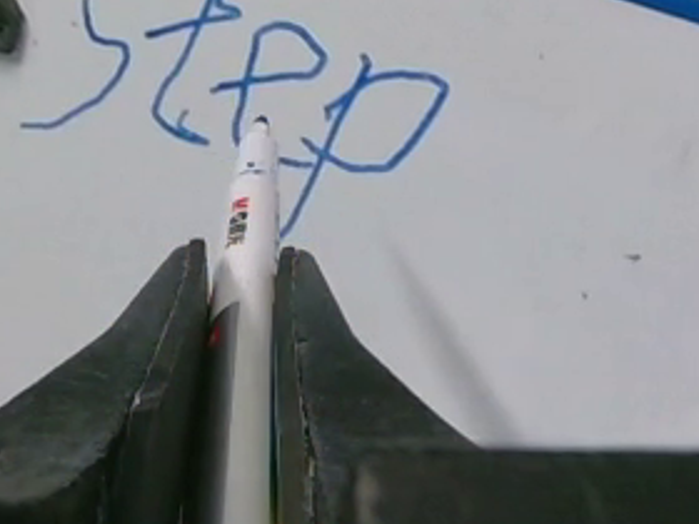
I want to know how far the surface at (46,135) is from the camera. about 288 millimetres
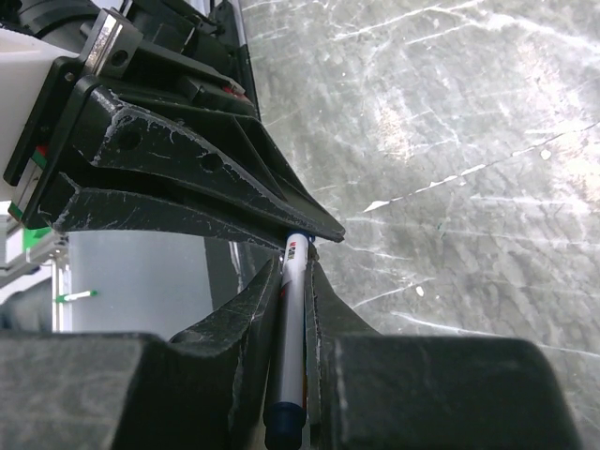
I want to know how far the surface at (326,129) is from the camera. about 391 millimetres
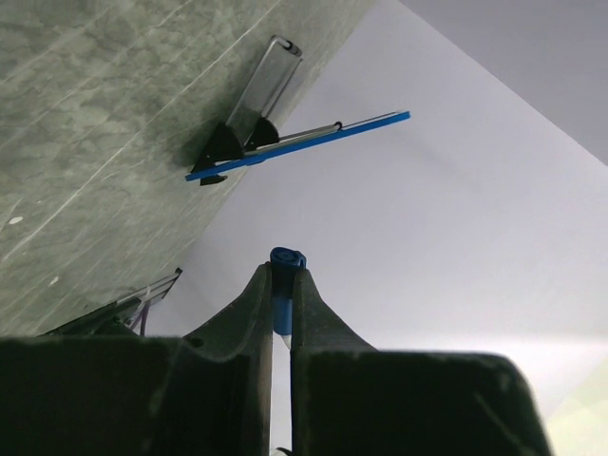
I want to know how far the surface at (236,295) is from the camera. about 772 millimetres
